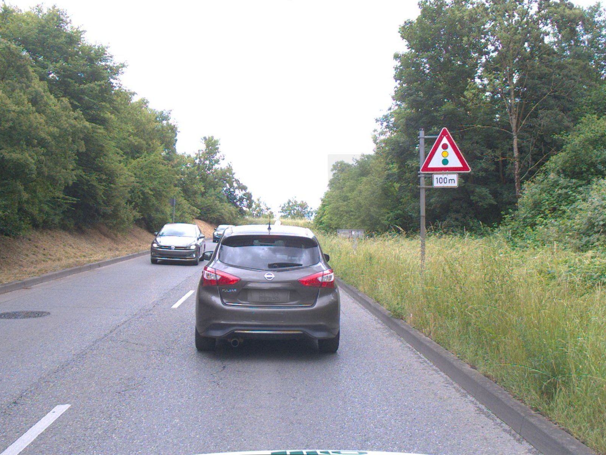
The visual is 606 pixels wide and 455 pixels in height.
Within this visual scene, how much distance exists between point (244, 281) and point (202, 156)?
71.2m

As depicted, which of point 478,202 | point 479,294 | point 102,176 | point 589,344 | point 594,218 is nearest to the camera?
point 589,344

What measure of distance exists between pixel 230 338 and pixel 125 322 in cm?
329

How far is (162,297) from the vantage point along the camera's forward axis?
1291 cm

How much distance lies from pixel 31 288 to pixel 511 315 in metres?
10.9

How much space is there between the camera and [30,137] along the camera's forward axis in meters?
15.2

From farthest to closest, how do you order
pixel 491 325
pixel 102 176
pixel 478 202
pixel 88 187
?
pixel 478 202 > pixel 102 176 > pixel 88 187 > pixel 491 325

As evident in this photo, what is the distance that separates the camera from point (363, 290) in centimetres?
1355

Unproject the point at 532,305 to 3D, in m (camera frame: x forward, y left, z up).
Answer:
(5.88, -2.19, -0.70)

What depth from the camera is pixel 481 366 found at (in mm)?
6166

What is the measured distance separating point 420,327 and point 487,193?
21.9m

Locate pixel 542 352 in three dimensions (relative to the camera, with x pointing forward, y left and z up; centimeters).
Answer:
(509, -197, -97)

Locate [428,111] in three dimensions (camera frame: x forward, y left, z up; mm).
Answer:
(32405, -6634, 5826)

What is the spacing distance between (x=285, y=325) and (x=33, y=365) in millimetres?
2748

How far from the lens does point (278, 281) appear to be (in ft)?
22.6

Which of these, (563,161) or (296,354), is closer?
(296,354)

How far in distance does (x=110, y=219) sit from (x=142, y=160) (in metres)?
6.56

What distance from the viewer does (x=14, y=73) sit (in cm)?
1665

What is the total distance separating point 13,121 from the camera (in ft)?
47.8

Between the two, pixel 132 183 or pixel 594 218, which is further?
pixel 132 183

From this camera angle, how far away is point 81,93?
79.2 ft

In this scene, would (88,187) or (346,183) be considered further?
(88,187)

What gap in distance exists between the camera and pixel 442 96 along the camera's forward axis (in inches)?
1353
